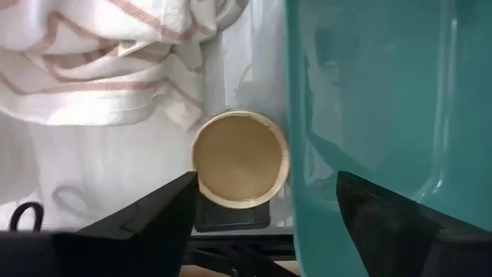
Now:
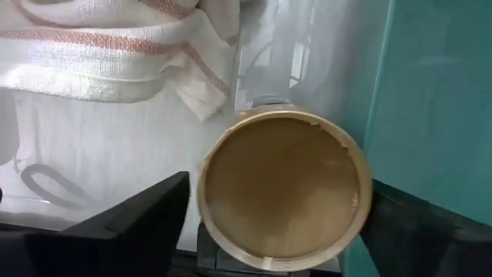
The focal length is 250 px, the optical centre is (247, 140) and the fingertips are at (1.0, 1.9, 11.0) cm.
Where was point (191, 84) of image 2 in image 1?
[174, 105]
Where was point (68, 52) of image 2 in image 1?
[89, 97]
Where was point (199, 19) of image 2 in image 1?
[172, 60]
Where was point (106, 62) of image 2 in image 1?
[115, 99]
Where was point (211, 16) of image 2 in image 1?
[180, 56]
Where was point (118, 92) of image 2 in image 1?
[124, 118]
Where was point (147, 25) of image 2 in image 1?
[138, 71]
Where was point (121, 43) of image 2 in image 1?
[123, 85]
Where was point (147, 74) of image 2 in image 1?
[143, 102]
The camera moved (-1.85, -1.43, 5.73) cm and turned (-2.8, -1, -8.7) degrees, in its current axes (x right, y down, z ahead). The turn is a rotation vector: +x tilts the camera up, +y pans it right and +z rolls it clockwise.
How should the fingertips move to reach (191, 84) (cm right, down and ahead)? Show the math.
In image 1: (174, 105)
Lens distortion: small
With the camera's turn undone = (174, 105) rotated by (2.8, 1, 8.7) degrees = (185, 82)
Parallax in x = 185 - 191 = -6 px, too small to triangulate
Estimated depth ≈ 16.5 cm
Right of the camera = (x - centre x) · depth / focal length = (191 - 247) · 16.5 / 250 = -3.7 cm
Down from the camera = (y - centre y) · depth / focal length = (84 - 140) · 16.5 / 250 = -3.7 cm
Offset = (right, down, depth) - fingertips = (-3.7, -3.7, 16.5) - (1.0, 1.9, 11.0) = (-4.7, -5.6, 5.5) cm
If I closed now, would that point be between the fingertips? no
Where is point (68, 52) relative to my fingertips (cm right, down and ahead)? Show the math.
In image 1: (89, 97)
Lens distortion: small
With the camera's turn undone = (89, 97) rotated by (2.8, 1, 8.7) degrees = (102, 62)
Parallax in x = 102 - 68 = 34 px
Pixels from centre = 102 - 247 = -145 px
Depth = (focal length · move right - pixels from centre · move ahead) / parallax = (250 · (-1.85) - (-145) · 5.73) / 34 = (-462.5 - (-830.85)) / 34 = 368.35 / 34 = 10.8 cm
Right of the camera = (x - centre x) · depth / focal length = (68 - 247) · 10.8 / 250 = -7.7 cm
Down from the camera = (y - centre y) · depth / focal length = (52 - 140) · 10.8 / 250 = -3.8 cm
Offset = (right, down, depth) - fingertips = (-7.7, -3.8, 10.8) - (1.0, 1.9, 11.0) = (-8.7, -5.7, -0.2) cm
If I closed now, would that point be between the fingertips? no
